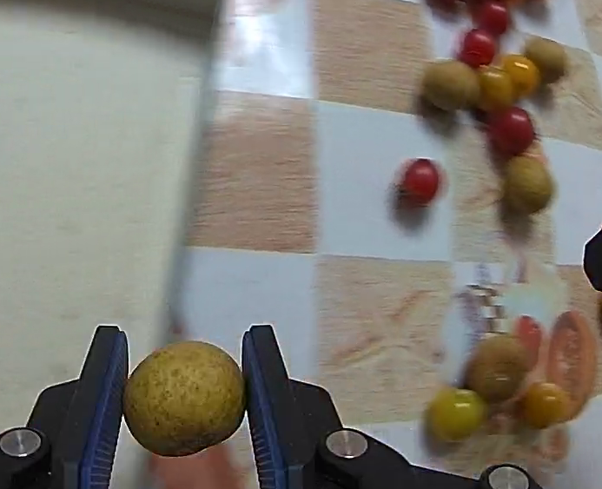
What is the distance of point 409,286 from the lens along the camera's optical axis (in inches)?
8.66

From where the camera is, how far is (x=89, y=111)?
189 millimetres

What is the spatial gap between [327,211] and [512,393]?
0.11 meters

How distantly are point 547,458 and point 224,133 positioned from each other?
21.4 centimetres

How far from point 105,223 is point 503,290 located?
0.17 m

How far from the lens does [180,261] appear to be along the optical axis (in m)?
0.19

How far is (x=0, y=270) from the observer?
16.8 cm

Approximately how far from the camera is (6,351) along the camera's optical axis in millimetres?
163

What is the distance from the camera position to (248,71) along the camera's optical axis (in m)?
0.22

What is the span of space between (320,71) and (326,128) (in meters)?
0.03

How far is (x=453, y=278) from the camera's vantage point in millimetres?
227

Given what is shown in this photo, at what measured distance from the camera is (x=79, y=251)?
17.9 centimetres

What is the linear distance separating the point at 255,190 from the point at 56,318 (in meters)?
0.09

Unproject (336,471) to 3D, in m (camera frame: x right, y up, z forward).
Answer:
(0.007, -0.035, 0.079)

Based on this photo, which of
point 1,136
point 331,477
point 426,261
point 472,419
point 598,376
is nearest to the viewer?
point 331,477

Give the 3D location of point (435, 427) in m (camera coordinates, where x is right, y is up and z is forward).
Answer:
(0.056, -0.072, 0.201)

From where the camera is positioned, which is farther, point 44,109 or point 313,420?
point 44,109

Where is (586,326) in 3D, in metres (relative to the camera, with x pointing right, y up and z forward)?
(0.149, -0.043, 0.247)

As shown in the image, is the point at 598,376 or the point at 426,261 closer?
the point at 426,261

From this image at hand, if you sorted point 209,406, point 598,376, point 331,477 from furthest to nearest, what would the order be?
point 598,376, point 209,406, point 331,477

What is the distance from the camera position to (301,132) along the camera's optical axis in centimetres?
21.9

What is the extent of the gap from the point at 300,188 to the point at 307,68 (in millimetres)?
55

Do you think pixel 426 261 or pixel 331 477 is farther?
pixel 426 261
